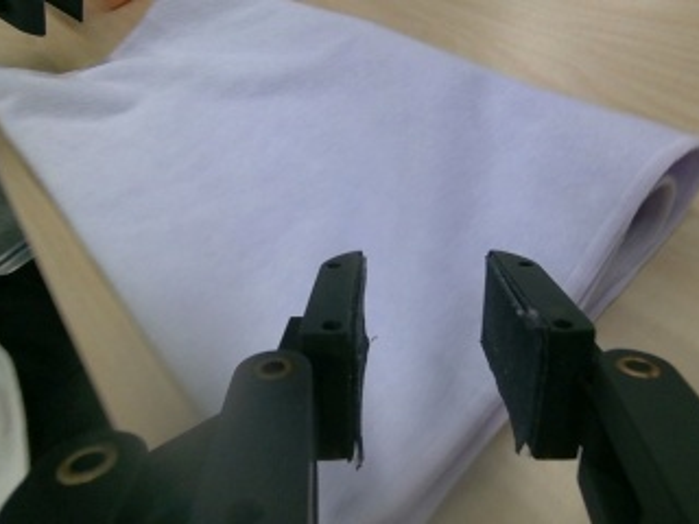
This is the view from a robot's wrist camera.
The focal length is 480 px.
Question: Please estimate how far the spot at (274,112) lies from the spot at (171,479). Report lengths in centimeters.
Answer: ~23.6 centimetres

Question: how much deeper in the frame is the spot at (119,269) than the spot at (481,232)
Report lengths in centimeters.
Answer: ~5.7 centimetres

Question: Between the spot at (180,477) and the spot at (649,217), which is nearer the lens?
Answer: the spot at (180,477)

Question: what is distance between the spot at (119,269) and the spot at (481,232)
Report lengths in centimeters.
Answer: ~17.1 centimetres

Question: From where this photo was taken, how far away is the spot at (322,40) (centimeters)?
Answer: ~29.5 centimetres

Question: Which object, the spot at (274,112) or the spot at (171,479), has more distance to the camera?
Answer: the spot at (274,112)

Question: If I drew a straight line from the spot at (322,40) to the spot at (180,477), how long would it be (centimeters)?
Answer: ~28.8 centimetres

